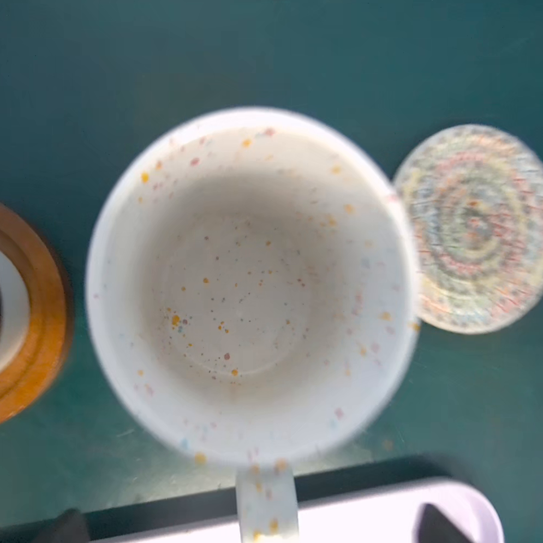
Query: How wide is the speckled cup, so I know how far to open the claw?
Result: About 3.5 inches.
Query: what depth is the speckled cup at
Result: I'd say 7.4 inches.
